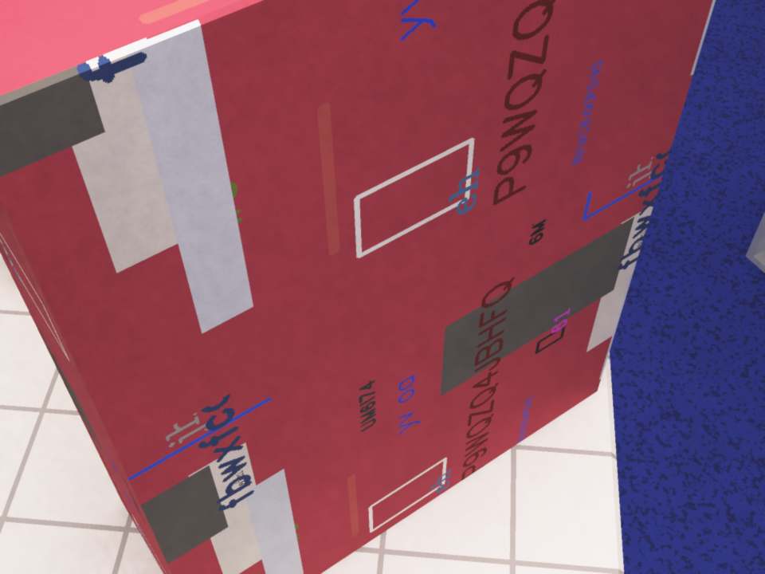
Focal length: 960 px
point [587, 201] z-depth:
236 millimetres
true distance point [147, 329] to point [587, 201]:
117 millimetres
straight-line distance point [147, 454] to point [159, 444]:
3 millimetres
point [560, 187] camera range:
224 millimetres
nearer the camera, point [147, 329] or point [159, 444]:
point [147, 329]
